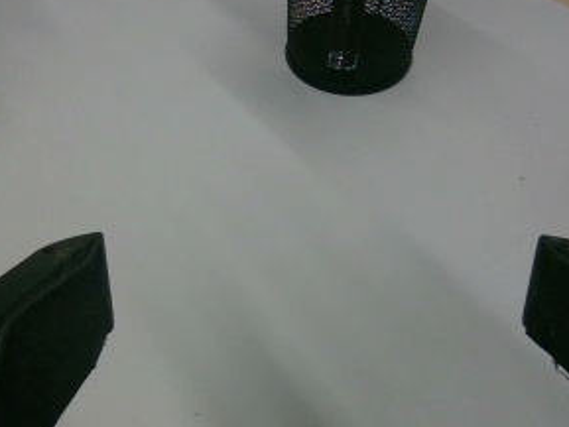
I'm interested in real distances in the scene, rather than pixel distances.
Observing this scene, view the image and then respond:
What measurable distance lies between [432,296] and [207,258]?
0.105 m

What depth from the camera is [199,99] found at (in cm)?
26.4

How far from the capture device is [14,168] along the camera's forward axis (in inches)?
9.26

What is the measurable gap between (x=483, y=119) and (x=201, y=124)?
0.165m

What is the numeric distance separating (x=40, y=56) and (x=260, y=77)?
0.503ft

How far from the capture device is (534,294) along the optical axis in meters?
0.087

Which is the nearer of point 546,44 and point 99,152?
point 99,152

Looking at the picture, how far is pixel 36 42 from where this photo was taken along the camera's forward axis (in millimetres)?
299

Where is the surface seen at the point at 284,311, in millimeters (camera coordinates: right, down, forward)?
(0, 44, 189)

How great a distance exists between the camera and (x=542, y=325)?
0.086 metres

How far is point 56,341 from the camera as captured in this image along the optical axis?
67 mm

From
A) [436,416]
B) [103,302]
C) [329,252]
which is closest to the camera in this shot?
[103,302]

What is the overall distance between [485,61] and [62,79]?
0.904ft

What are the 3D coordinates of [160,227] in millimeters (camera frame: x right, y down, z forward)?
(-62, 7, 214)

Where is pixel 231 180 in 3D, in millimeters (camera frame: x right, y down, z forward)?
(-28, -18, 230)

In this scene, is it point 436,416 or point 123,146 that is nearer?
point 436,416

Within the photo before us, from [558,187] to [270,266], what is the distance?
15.6cm

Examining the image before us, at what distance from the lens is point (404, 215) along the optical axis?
0.216 metres

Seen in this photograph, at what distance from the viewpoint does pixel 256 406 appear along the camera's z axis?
0.549ft

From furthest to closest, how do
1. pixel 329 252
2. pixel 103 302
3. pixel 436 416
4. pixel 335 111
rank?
pixel 335 111, pixel 329 252, pixel 436 416, pixel 103 302

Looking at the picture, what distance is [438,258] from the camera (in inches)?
7.98

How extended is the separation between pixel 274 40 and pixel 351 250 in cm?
17.0

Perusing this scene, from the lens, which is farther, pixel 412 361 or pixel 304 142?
pixel 304 142
